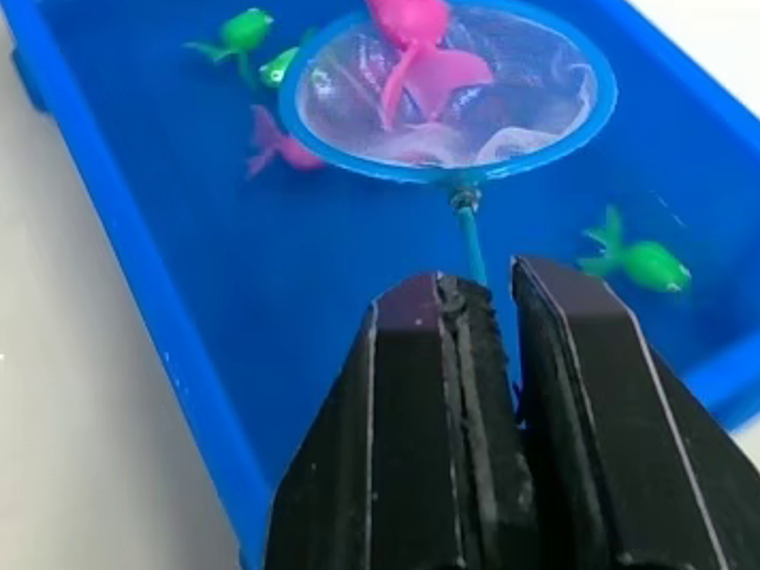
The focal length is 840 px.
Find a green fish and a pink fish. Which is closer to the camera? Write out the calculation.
Green fish: at (645, 261), depth ≈ 27.8 cm
Pink fish: at (408, 11), depth ≈ 21.7 cm
Compare the depths: 21.7 < 27.8
Closer: pink fish
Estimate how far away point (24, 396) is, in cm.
28.0
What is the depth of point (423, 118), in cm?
19.8
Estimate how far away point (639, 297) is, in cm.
28.0
